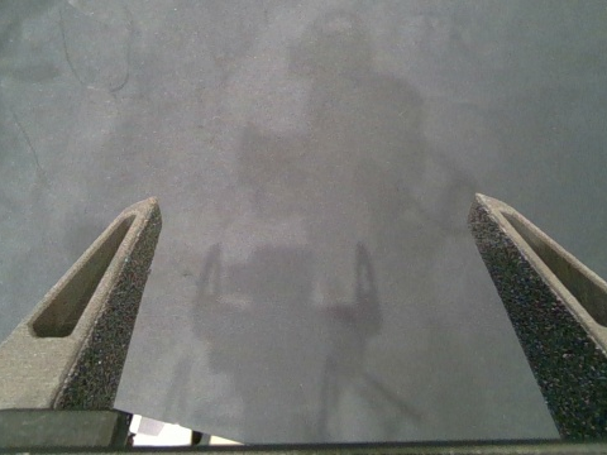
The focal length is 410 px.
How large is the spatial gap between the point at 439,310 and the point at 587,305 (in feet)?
0.705

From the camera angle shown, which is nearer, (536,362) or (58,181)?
(536,362)

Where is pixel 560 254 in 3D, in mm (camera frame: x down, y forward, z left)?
(6, 99, -60)

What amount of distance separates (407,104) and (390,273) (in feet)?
0.402

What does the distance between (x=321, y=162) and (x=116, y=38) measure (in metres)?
0.170

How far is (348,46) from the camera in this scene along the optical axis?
29.7 cm

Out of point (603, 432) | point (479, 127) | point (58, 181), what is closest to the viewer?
point (603, 432)

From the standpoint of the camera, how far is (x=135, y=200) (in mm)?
281

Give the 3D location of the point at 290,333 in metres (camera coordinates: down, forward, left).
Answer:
(0.074, 0.289, 0.010)

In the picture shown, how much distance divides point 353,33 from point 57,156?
0.227 metres

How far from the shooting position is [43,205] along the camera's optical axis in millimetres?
276

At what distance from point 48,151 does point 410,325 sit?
0.930 feet

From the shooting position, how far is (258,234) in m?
0.288

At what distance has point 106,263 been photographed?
95 mm

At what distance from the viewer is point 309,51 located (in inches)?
11.57

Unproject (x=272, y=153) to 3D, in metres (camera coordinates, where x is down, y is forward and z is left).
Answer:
(-0.052, 0.290, 0.022)

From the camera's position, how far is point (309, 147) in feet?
0.960

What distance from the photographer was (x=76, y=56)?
28.0cm

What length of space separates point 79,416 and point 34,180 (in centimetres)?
27.4

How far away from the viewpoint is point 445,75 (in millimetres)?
303

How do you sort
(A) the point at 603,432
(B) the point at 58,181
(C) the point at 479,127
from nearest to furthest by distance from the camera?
1. (A) the point at 603,432
2. (B) the point at 58,181
3. (C) the point at 479,127

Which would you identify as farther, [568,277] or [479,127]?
[479,127]

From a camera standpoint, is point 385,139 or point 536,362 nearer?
point 536,362
